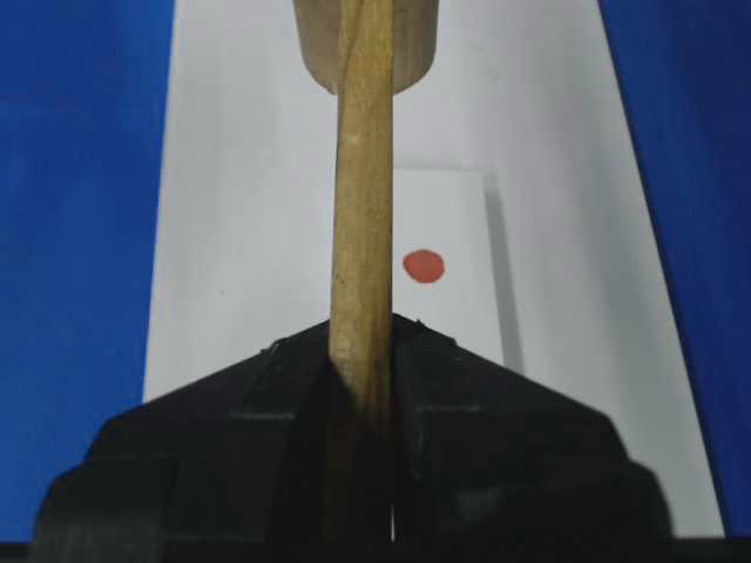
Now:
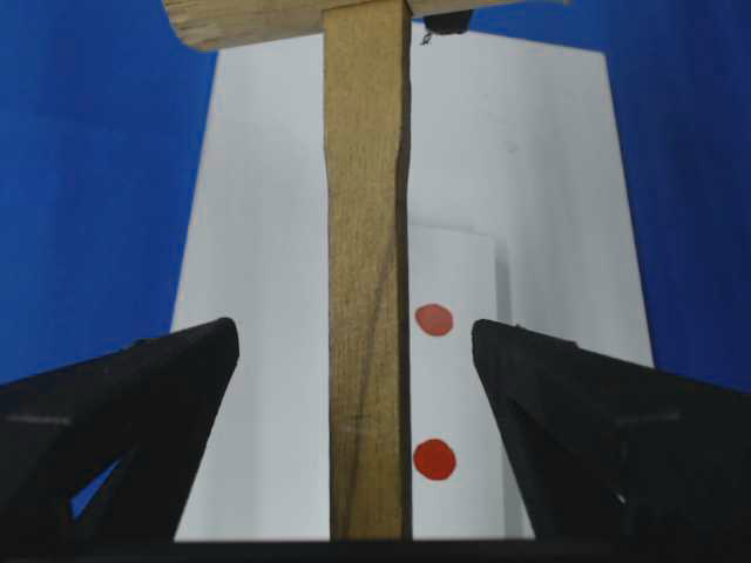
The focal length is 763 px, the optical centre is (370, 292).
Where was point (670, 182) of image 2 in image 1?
[672, 96]
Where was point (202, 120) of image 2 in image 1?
[169, 83]
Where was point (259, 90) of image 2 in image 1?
[226, 46]
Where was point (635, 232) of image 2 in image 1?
[637, 154]
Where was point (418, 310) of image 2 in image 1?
[407, 256]
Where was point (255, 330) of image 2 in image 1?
[240, 295]
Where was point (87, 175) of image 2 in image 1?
[54, 153]
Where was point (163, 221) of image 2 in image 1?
[137, 192]
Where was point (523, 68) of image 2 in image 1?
out of view
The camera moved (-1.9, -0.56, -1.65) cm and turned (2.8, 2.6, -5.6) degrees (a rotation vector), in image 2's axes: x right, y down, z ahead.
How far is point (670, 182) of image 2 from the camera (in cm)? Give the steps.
Same point in image 1: (672, 96)
Lens distortion: small
Corrected for the turn = (672, 96) rotated by (-2.8, -2.6, 5.6) degrees = (645, 166)
Shift in x = 645 - 670 = -25 px
Pixels from centre = 645 - 370 = 275 px
Depth = (focal length × move right - pixels from centre × move ahead) / shift = (763 × (-1.9) - 275 × (-1.65)) / (-25) = (-1449.7 - (-453.75)) / (-25) = -995.95 / (-25) = 39.8 cm
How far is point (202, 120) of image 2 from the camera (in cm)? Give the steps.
Same point in image 1: (169, 83)
Lens distortion: small
Corrected for the turn = (169, 83) rotated by (-2.8, -2.6, 5.6) degrees = (154, 100)
Shift in x = 154 - 202 = -48 px
Pixels from centre = 154 - 370 = -216 px
Depth = (focal length × move right - pixels from centre × move ahead) / shift = (763 × (-1.9) - (-216) × (-1.65)) / (-48) = (-1449.7 - 356.4) / (-48) = -1806.1 / (-48) = 37.6 cm
